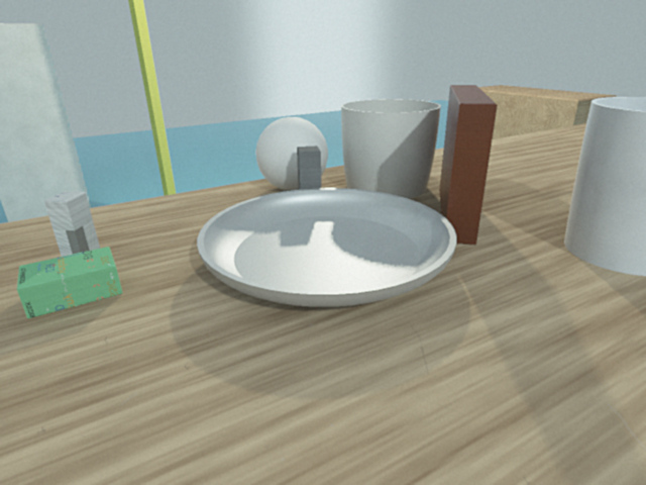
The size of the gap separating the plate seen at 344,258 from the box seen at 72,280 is 49 millimeters.
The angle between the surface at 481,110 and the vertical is 1 deg.
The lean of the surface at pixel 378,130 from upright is 1 deg.
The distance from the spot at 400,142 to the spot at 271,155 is 120 millimeters.
